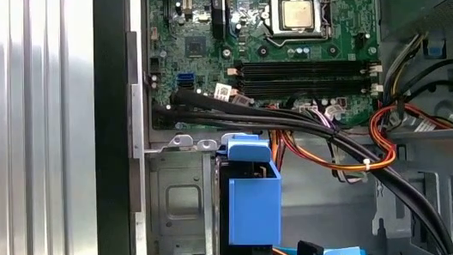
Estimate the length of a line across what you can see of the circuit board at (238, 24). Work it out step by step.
Physical size ≈ 24.1 cm
Opposite edges: (150, 24), (376, 24)
Size in pixels = 376 - 150 = 226 px
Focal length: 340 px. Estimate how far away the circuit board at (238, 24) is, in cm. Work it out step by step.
Distance from the camera = focal length * physical size / size in pixels = 340 * 24.1 / 226 = 36.3 cm
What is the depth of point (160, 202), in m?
0.36
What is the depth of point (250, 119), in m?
0.28
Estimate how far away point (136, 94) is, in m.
0.20
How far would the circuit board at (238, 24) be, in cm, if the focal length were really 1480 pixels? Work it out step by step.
Distance from the camera = focal length * physical size / size in pixels = 1480 * 24.1 / 226 = 157.8 cm
